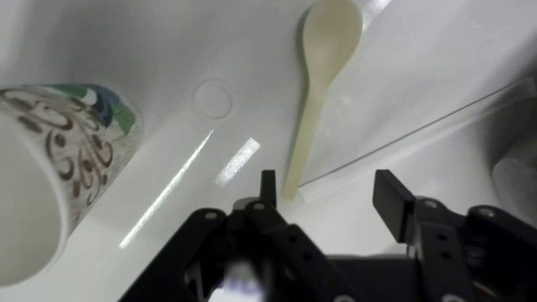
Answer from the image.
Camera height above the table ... 21.5 centimeters
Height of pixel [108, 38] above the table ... 0.0 centimeters
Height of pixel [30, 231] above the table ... 10.8 centimeters
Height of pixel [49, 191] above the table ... 11.2 centimeters
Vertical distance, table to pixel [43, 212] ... 11.1 centimeters
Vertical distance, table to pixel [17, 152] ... 11.2 centimeters
